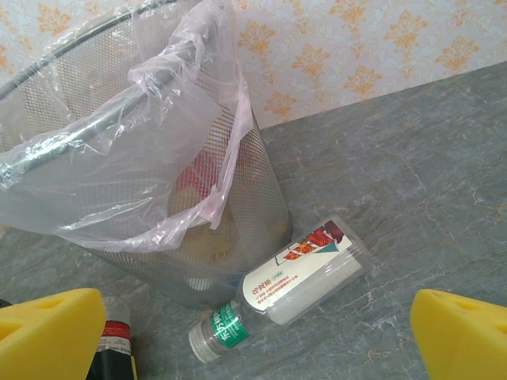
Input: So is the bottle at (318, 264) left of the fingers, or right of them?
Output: right
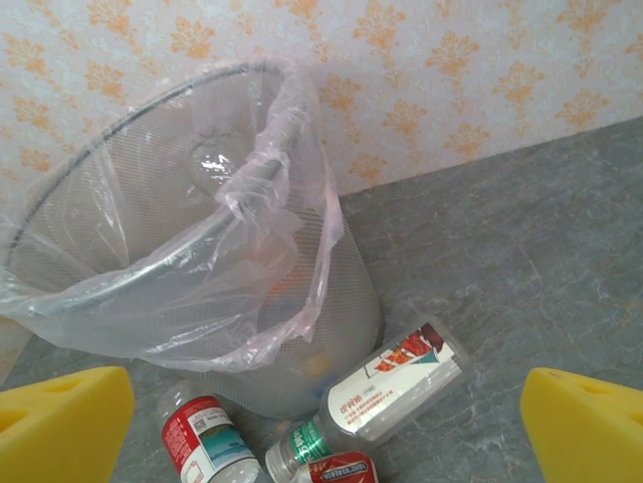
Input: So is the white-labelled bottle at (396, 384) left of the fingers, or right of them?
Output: right
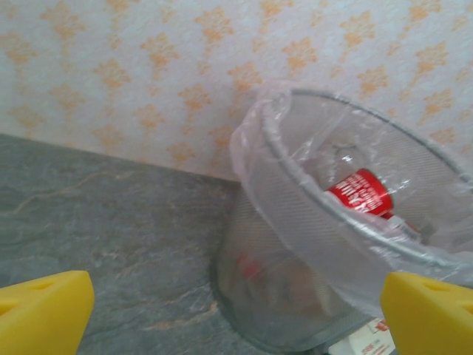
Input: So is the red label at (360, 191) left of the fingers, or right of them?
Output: right
